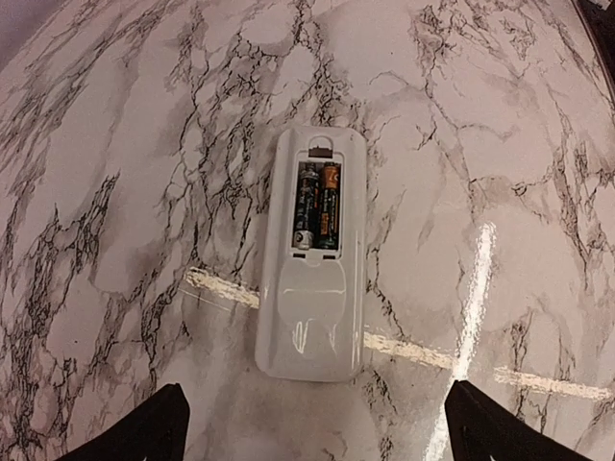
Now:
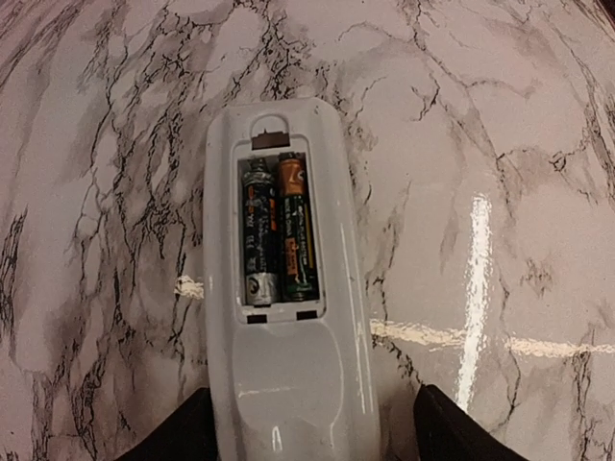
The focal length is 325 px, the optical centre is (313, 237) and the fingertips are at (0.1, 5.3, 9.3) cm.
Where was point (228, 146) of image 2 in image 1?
[293, 152]
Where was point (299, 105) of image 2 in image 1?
[341, 132]
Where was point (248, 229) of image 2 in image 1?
[300, 204]
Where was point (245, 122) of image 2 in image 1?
[306, 138]
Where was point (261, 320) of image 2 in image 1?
[302, 256]
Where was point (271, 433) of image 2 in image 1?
[296, 325]
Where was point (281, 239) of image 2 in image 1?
[319, 213]
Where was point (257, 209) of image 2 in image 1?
[307, 193]
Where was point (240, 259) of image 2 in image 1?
[293, 221]
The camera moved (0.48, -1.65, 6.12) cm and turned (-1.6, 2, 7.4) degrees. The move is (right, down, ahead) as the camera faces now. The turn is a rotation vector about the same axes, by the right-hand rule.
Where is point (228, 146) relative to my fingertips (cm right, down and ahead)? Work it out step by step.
Same point in image 1: (293, 152)
Lens distortion: small
Corrected for the turn = (293, 152) rotated by (1.6, -2, -7.4) degrees = (270, 146)
Parallax in x = 270 - 228 = 42 px
Pixels from centre = 270 - 313 = -43 px
Depth = (focal length * move right - pixels from centre * move ahead) / parallax = (325 * 0.48 - (-43) * 6.12) / 42 = (156 - (-263.16)) / 42 = 419.16 / 42 = 10.0 cm
Right of the camera: about -2.8 cm
Down from the camera: about -2.9 cm
From the fingertips = (right, down, depth) - fingertips = (-2.8, -2.9, 10.0) - (0.1, 5.3, 9.3) = (-2.9, -8.2, 0.7) cm
Would the fingertips close on that exact spot? no
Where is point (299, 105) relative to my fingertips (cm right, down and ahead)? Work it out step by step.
Same point in image 1: (341, 132)
Lens distortion: too large to triangulate
Estimated depth: about 10.6 cm
Right of the camera: about -0.5 cm
Down from the camera: about -4.6 cm
From the fingertips = (right, down, depth) - fingertips = (-0.5, -4.6, 10.6) - (0.1, 5.3, 9.3) = (-0.6, -9.9, 1.3) cm
Would the fingertips close on that exact spot? no
